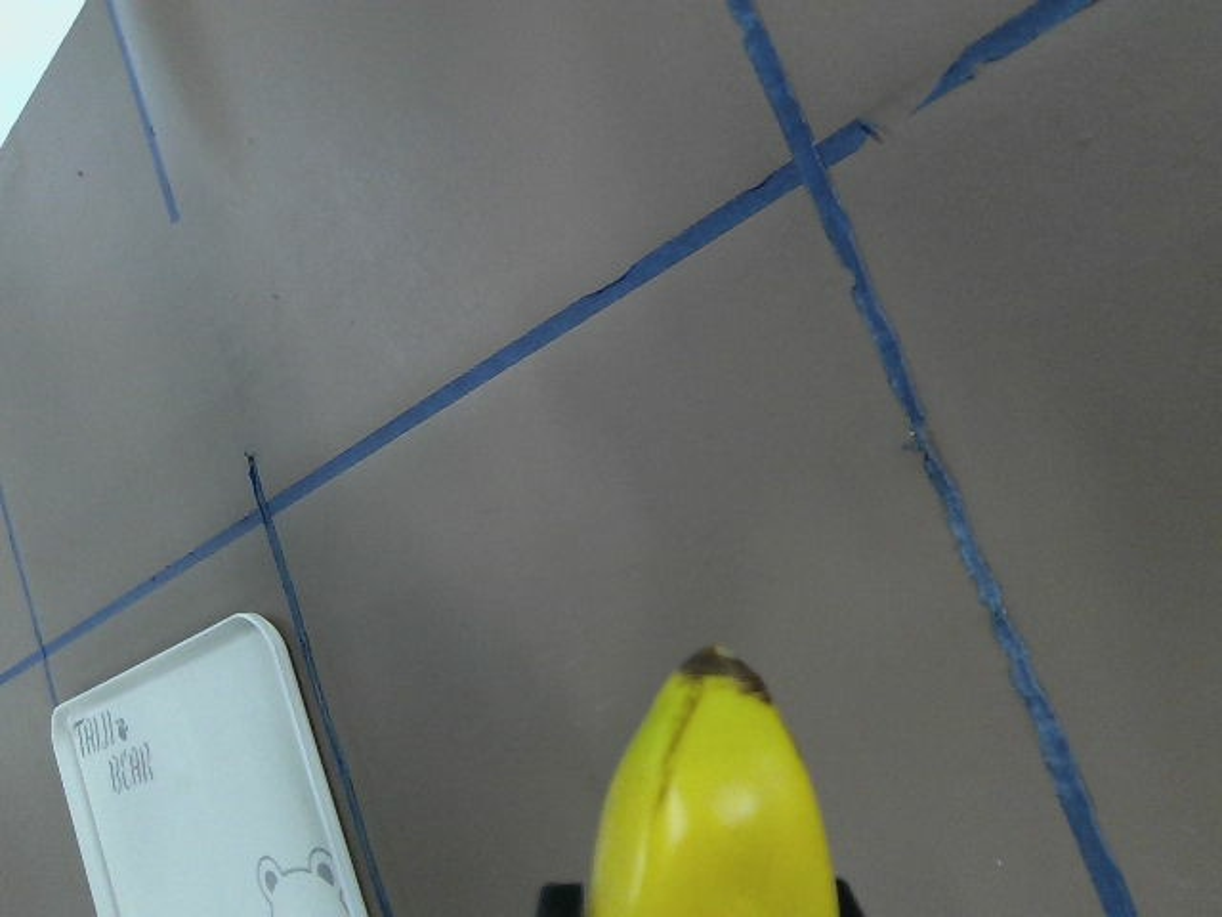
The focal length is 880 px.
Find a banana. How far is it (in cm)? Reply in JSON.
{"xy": [711, 830], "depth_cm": 12.3}
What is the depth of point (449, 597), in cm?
46.5
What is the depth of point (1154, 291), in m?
0.267
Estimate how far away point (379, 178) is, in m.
0.465
